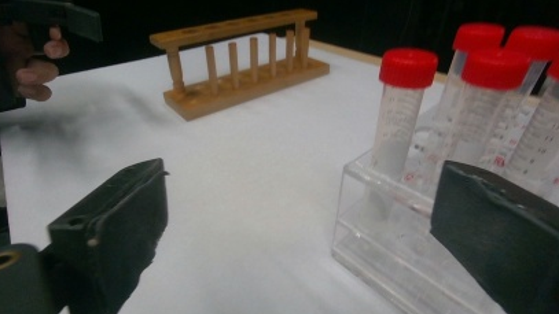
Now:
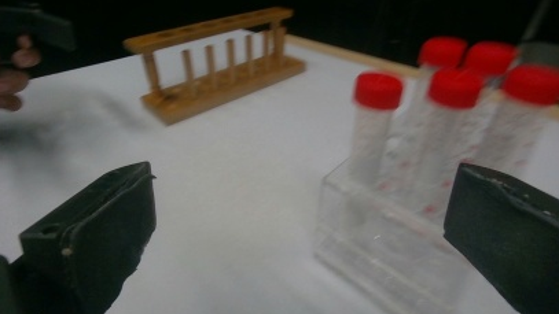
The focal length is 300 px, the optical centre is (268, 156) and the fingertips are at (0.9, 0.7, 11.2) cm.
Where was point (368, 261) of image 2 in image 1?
[391, 259]
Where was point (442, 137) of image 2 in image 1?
[481, 122]
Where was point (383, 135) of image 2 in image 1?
[413, 119]
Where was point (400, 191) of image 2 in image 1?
[427, 183]
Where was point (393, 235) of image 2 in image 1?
[418, 233]
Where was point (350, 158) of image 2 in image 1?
[374, 147]
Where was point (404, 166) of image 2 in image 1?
[433, 159]
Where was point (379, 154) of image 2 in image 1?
[407, 142]
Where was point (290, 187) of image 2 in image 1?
[309, 184]
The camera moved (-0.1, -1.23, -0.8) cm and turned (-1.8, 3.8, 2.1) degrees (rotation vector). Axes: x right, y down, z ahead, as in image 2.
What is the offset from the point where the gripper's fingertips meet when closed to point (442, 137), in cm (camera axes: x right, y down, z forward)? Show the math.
Same point in image 1: (481, 122)
Lens distortion: small
Without the rotation = (481, 122) rotated by (1.8, -3.8, -2.1) degrees = (452, 107)
Shift in y = 107 − 137 = -30 px
Pixels from centre = 107 − 156 = -49 px
Depth = (focal length × move down − pixels from centre × move ahead) / shift = (300 × (-1.23) − (-49) × (-0.8)) / (-30) = (-369 − 39.2) / (-30) = -408.2 / (-30) = 13.6 cm
Right of the camera = (x − centre x) × depth / focal length = (442 − 268) × 13.6 / 300 = 7.9 cm
Down from the camera = (y − centre y) × depth / focal length = (137 − 156) × 13.6 / 300 = -0.9 cm
Offset = (right, down, depth) − fingertips = (7.9, -0.9, 13.6) − (0.9, 0.7, 11.2) = (7.0, -1.6, 2.4) cm
Between the fingers? no
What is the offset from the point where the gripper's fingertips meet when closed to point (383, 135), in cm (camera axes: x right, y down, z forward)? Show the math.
Same point in image 1: (413, 119)
Lens distortion: small
Without the rotation = (413, 119) rotated by (1.8, -3.8, -2.1) degrees = (388, 106)
Shift in y = 106 − 135 = -29 px
Pixels from centre = 106 − 156 = -50 px
Depth = (focal length × move down − pixels from centre × move ahead) / shift = (300 × (-1.23) − (-50) × (-0.8)) / (-29) = (-369 − 40) / (-29) = -409 / (-29) = 14.1 cm
Right of the camera = (x − centre x) × depth / focal length = (383 − 268) × 14.1 / 300 = 5.4 cm
Down from the camera = (y − centre y) × depth / focal length = (135 − 156) × 14.1 / 300 = -1.0 cm
Offset = (right, down, depth) − fingertips = (5.4, -1.0, 14.1) − (0.9, 0.7, 11.2) = (4.5, -1.7, 2.9) cm
Between the fingers? no
